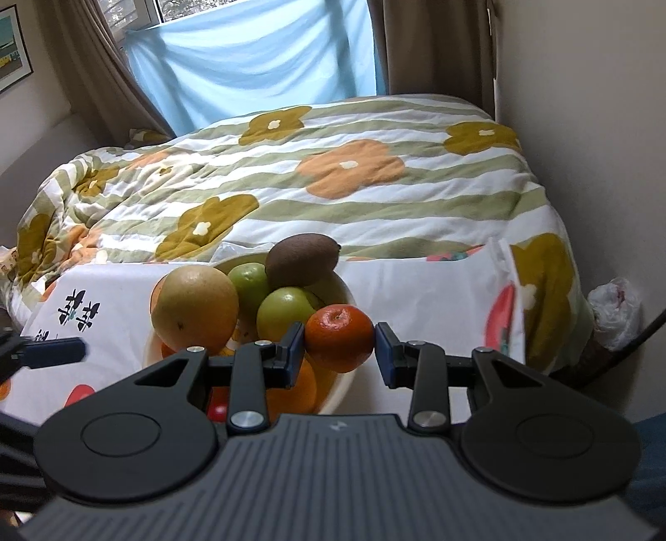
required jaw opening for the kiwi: 1.7 in.
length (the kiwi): 2.5 in.
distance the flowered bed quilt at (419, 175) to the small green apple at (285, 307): 23.7 in.
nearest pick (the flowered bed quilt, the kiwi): The kiwi.
